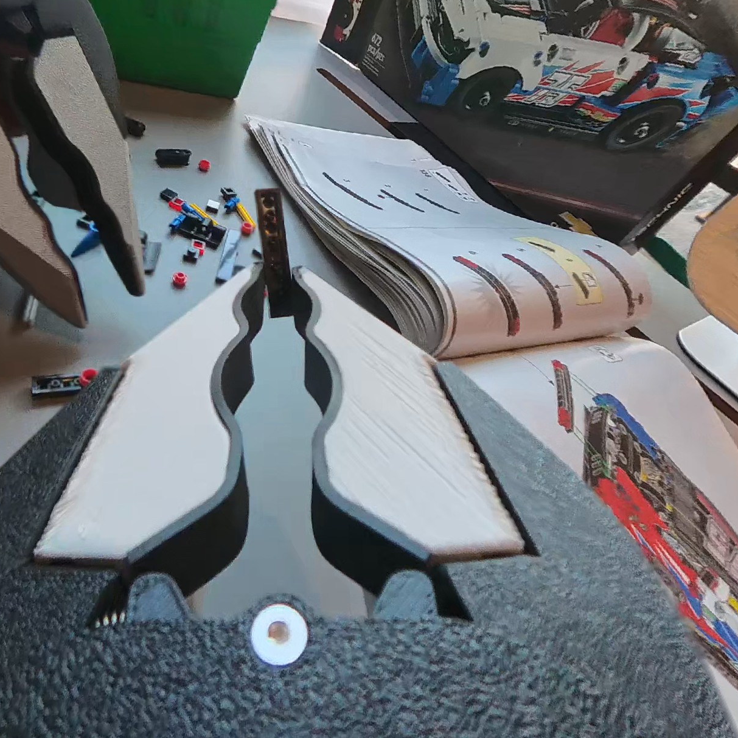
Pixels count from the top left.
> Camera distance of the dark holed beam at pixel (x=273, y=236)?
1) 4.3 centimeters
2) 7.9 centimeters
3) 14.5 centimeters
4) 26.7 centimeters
3) 14.5 centimeters
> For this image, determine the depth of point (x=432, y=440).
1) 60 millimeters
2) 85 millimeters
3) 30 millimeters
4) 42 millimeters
2) 85 millimeters
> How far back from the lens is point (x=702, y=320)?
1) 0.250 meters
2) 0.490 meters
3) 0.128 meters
2) 0.490 meters
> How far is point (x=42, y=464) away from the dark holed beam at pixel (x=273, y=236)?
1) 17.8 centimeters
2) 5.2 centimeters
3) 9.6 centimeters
3) 9.6 centimeters
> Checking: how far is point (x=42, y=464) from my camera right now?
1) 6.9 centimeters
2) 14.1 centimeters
1) 6.9 centimeters
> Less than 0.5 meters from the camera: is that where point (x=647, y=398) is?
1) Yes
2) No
1) Yes
